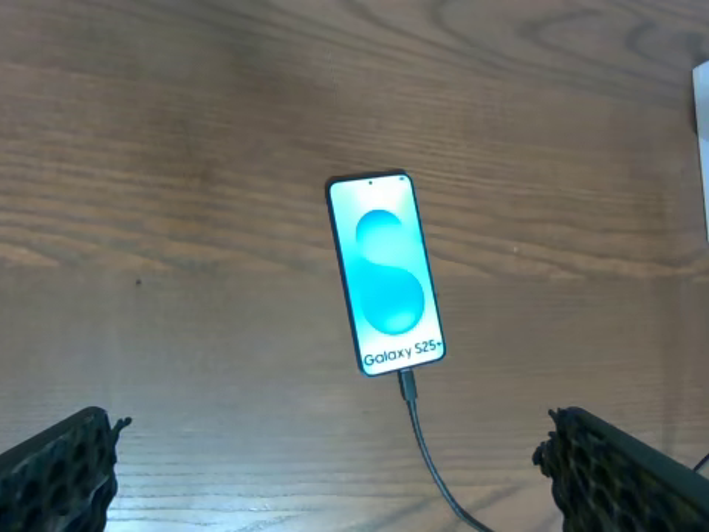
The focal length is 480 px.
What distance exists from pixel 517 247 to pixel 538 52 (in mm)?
201

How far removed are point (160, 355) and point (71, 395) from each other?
6.1cm

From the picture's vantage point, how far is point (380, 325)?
38.2 cm

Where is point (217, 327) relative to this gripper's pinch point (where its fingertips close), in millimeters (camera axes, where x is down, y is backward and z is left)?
(11, -252, 94)

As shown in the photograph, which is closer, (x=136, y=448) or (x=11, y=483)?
(x=11, y=483)

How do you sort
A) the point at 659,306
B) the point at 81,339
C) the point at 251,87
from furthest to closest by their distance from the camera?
the point at 659,306
the point at 251,87
the point at 81,339

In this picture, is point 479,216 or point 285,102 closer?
point 285,102

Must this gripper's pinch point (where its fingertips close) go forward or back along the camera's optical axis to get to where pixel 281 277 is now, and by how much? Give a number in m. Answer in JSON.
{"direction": "forward", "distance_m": 0.272}

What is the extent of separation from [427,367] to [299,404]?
11.2cm

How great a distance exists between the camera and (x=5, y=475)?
0.064 meters

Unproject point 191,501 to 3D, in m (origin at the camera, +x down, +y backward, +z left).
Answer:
(0.164, -0.327, 0.114)

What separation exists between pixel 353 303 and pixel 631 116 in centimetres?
37.3

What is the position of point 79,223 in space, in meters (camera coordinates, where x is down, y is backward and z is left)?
(-0.029, -0.322, 0.191)

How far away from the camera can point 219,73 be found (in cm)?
36.9

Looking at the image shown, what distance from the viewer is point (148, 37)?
353 millimetres

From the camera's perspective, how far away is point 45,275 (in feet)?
1.021

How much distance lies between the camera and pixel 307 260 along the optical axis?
37.6 cm

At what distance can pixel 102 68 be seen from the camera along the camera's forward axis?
0.339 m

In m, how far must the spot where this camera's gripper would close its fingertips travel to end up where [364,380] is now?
0.291

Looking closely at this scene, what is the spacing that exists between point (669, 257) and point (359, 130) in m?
0.354

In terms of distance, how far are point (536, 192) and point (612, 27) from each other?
0.726 ft

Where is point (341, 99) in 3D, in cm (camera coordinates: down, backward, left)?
(-13.9, -40.3, 1.1)

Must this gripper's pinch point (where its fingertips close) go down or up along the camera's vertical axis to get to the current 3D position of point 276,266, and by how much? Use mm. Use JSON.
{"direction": "up", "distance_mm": 33}

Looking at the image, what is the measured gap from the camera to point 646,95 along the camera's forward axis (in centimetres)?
52.8

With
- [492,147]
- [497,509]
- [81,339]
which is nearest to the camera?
[81,339]

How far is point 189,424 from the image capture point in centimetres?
33.2

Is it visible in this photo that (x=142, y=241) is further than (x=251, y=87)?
No
